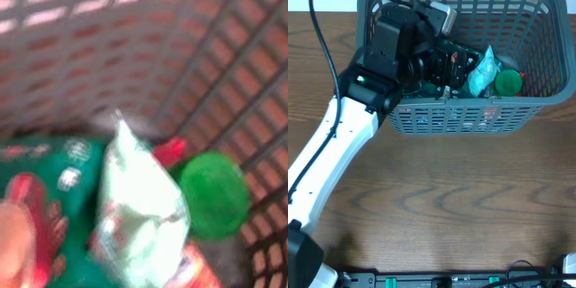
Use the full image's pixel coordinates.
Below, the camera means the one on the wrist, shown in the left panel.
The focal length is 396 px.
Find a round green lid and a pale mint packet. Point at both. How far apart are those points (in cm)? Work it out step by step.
Round green lid: at (214, 195), depth ≈ 30.6 cm
Pale mint packet: at (137, 212), depth ≈ 25.9 cm
Difference in the image plane ≈ 5.8 cm
Depth difference = 30.6 - 25.9 = 4.7 cm
Straight-line distance = √(difference in the image plane² + depth difference²) = √(5.8² + 4.7²) = 7.5 cm
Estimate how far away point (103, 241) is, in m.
0.25
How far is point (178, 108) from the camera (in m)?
0.39
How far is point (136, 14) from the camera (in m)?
0.31
